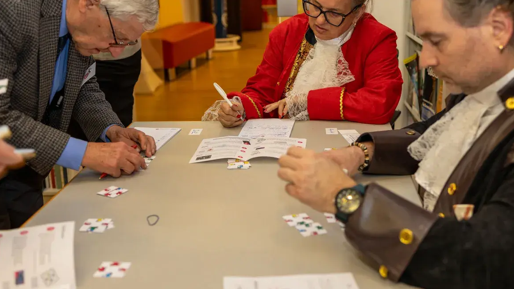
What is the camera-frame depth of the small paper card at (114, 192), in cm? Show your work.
Edges: (97, 194), (127, 190)
True size across the view: about 9.4 cm
Apparent size = sqrt((127 - 97)^2 + (194 - 190)^2) = 30 px
Focal length: about 540 px
Depth = focal length * true size / apparent size = 540 * 9.4 / 30 = 169.2 cm
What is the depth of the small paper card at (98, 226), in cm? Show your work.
Edges: (81, 225), (114, 225)
True size across the view: about 8.6 cm
Apparent size = 114 - 81 = 33 px
Depth = focal length * true size / apparent size = 540 * 8.6 / 33 = 140.7 cm
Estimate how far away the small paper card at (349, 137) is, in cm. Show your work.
Edges: (338, 129), (351, 143)
True size across the view: about 7.5 cm
Apparent size = sqrt((351 - 338)^2 + (143 - 129)^2) = 19 px
Depth = focal length * true size / apparent size = 540 * 7.5 / 19 = 213.2 cm
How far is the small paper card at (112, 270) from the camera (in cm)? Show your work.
Edges: (93, 276), (131, 263)
True size across the view: about 9.0 cm
Apparent size = sqrt((131 - 93)^2 + (276 - 263)^2) = 40 px
Depth = focal length * true size / apparent size = 540 * 9.0 / 40 = 121.5 cm
